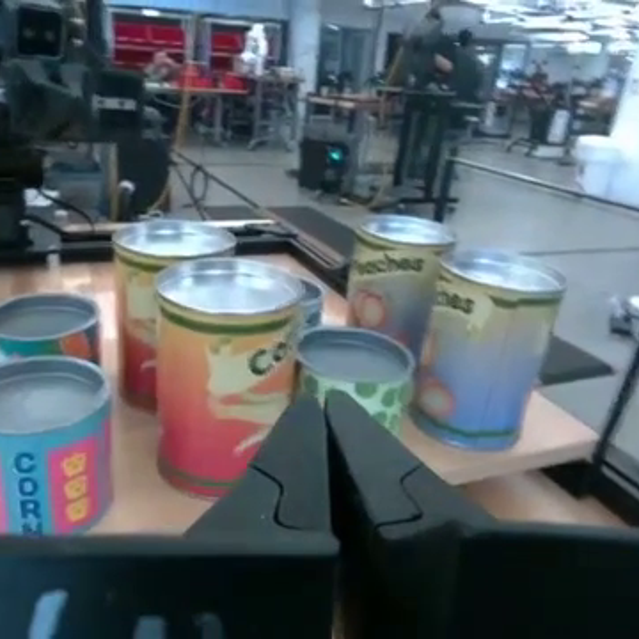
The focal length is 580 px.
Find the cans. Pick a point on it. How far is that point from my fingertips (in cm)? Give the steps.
Where the fingertips would meet: at (310, 419), depth ~ 10.9 cm
Cans: at (220, 375), depth ~ 25.6 cm
Ahead = object depth - fingertip depth = 25.6 - 10.9 = 14.7 cm
Right of the fingertips ~ -2.5 cm
Down from the fingertips ~ 0.5 cm
Total distance = sqrt(ahead**2 + right**2 + down**2) = sqrt(14.7**2 + (-2.5)**2 + 0.5**2) = 14.9 cm
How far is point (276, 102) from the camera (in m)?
4.54
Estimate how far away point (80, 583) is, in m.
0.04
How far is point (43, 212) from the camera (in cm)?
75.2
